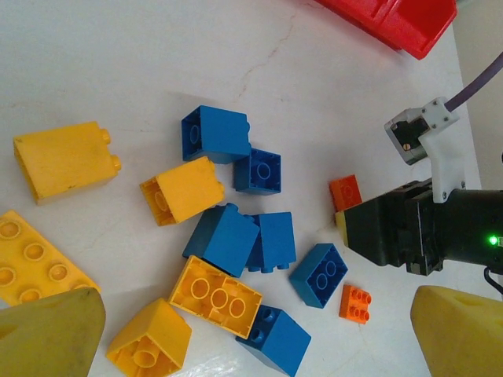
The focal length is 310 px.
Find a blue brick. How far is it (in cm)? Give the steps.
Pixel: (315, 279)
Edges: (301, 298), (338, 253)
Size in pixels = √((338 - 301)² + (298 - 253)²) = 58 px
True size ≈ 5.2 cm
Depth = focal length × true size / size in pixels = 310 × 5.2 / 58 = 27.8 cm
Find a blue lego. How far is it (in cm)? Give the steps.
Pixel: (278, 342)
Edges: (254, 321), (302, 359)
Size in pixels = √((302 - 254)² + (359 - 321)²) = 61 px
True size ≈ 4.6 cm
Depth = focal length × true size / size in pixels = 310 × 4.6 / 61 = 23.4 cm
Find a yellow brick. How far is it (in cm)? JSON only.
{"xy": [35, 271], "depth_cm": 15.7}
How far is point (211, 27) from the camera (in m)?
0.261
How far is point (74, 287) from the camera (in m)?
0.164
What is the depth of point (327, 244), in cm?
27.8
